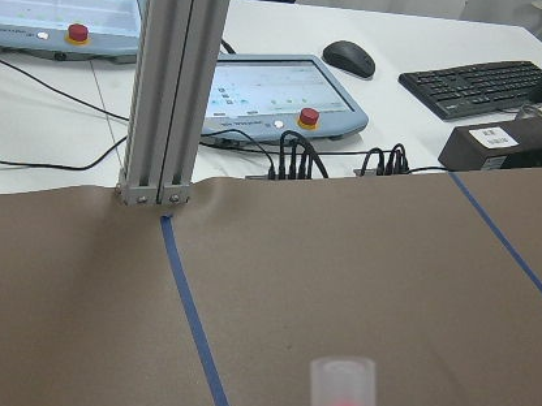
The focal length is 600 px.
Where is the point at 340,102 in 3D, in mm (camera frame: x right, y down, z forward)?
(117, -170, 1011)

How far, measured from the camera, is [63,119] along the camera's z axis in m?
0.850

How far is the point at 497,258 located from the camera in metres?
0.689

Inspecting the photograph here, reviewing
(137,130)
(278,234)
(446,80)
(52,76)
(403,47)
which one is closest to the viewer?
(137,130)

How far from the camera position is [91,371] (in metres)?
0.466

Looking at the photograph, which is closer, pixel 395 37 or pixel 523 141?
pixel 523 141

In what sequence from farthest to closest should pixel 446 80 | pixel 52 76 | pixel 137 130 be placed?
1. pixel 446 80
2. pixel 52 76
3. pixel 137 130

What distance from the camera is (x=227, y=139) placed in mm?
877

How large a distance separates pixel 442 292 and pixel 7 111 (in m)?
0.614

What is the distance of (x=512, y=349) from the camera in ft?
1.932

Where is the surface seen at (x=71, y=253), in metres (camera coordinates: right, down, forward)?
(-0.176, 0.044, 0.544)

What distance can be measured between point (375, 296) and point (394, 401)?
0.376 ft

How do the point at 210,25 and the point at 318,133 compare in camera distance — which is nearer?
the point at 210,25

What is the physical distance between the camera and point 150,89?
0.518 metres

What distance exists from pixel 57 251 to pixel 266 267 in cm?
18.9

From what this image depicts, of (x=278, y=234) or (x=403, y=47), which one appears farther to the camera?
(x=403, y=47)

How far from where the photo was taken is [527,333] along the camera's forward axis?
60.9 cm

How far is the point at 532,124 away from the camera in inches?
41.29

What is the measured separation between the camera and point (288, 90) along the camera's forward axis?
3.271 ft

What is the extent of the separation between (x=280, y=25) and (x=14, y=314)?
91.0cm

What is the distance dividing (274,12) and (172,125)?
811 millimetres

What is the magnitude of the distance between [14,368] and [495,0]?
2318 millimetres

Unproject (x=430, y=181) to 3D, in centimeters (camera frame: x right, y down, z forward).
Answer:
(20.6, -2.8, 76.9)
